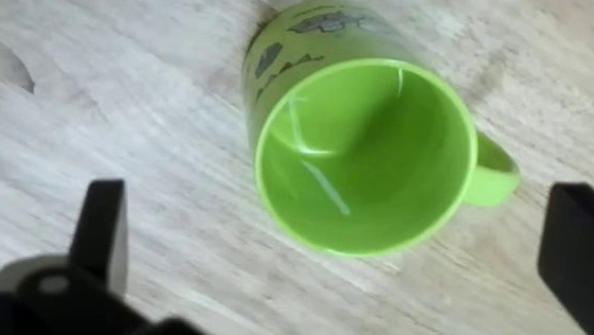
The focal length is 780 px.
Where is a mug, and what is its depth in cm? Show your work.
Location: (359, 160)
Endpoints: (259, 30), (430, 234)
Span in pixels = sqrt((430 - 259)^2 + (234 - 30)^2) = 266 px
Real span: about 12.0 cm
Distance = focal length * real span / span in pixels = 780 * 12.0 / 266 = 35.2 cm
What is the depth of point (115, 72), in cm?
38.5
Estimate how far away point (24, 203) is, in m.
0.41
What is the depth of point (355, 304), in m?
0.44
